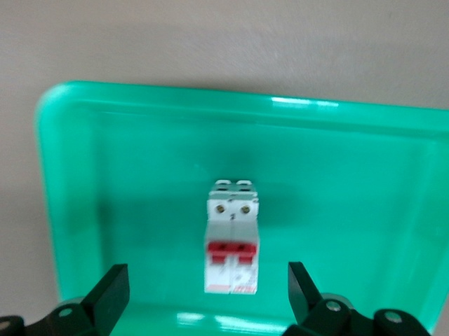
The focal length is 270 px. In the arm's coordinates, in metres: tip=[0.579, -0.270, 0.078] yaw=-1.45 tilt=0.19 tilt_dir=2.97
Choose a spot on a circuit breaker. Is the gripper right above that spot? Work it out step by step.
Circuit breaker: at (231, 239)
Going straight down, the gripper lands at: (210, 255)
Error right in the picture ≈ 0.014 m
Error up in the picture ≈ 0.010 m
Picture right, in the arm's axes = (cos(yaw), sin(yaw)) = (cos(-1.45), sin(-1.45)) = (0.121, -0.993)
Picture up, in the arm's axes = (-sin(yaw), cos(yaw)) = (0.993, 0.121)
Move = error right * picture right + error up * picture up = 0.014 * (0.121, -0.993) + 0.010 * (0.993, 0.121) = (0.012, -0.013) m
New position = tip + move = (0.579, -0.270) + (0.012, -0.013) = (0.591, -0.283) m
Length of the move = sqrt(0.012^2 + (-0.013)^2) = 0.018 m
Lined up (within 0.02 m)? 0.018 < 0.02, so yes
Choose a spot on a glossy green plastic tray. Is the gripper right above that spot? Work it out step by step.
Glossy green plastic tray: at (85, 176)
Going straight down, the gripper lands at: (210, 255)
Error right in the picture ≈ -0.112 m
Error up in the picture ≈ 0.033 m
Picture right, in the arm's axes = (cos(yaw), sin(yaw)) = (cos(-1.45), sin(-1.45)) = (0.121, -0.993)
Picture up, in the arm's axes = (-sin(yaw), cos(yaw)) = (0.993, 0.121)
Move = error right * picture right + error up * picture up = -0.112 * (0.121, -0.993) + 0.033 * (0.993, 0.121) = (0.019, 0.115) m
New position = tip + move = (0.579, -0.270) + (0.019, 0.115) = (0.598, -0.155) m
Length of the move = sqrt(0.019^2 + 0.115^2) = 0.117 m
Lined up (within 0.02 m)? 0.117 >= 0.02, so no
